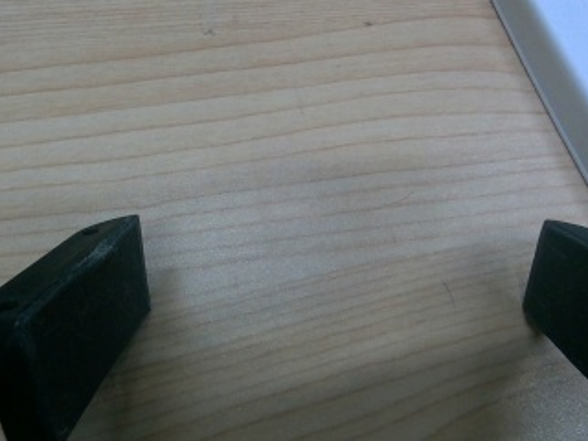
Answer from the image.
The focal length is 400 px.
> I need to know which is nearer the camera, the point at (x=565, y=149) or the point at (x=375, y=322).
The point at (x=375, y=322)
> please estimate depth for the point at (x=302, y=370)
3.6 in
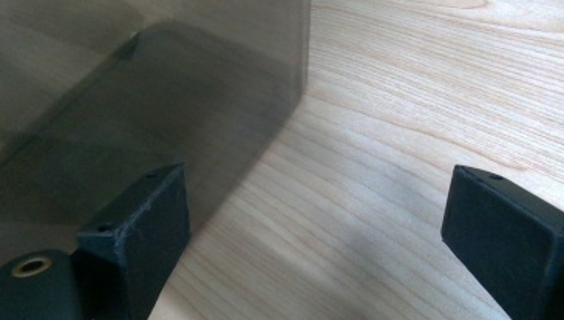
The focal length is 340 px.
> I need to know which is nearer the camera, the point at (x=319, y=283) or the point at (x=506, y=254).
The point at (x=506, y=254)
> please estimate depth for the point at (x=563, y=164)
5.4 in
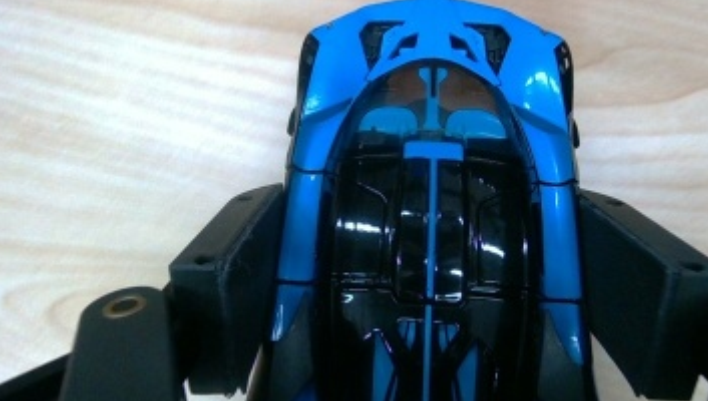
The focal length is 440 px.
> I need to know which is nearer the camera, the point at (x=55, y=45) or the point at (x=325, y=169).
The point at (x=325, y=169)
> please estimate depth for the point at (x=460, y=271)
2.9 in
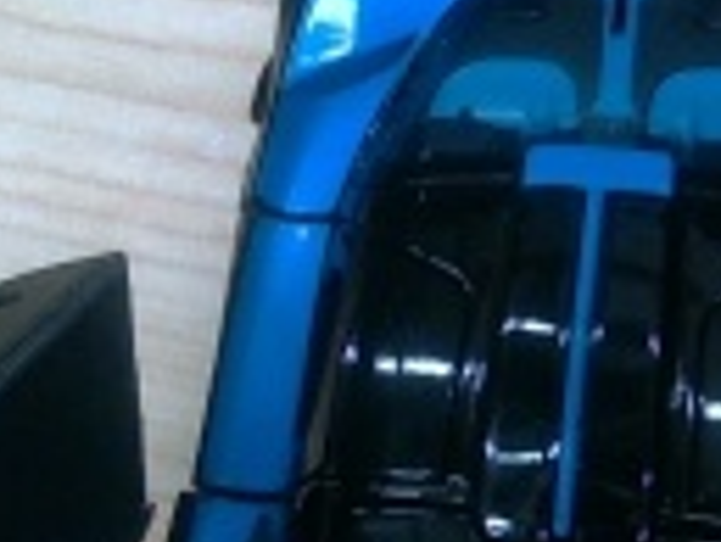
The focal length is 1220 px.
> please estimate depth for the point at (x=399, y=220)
3.4 in
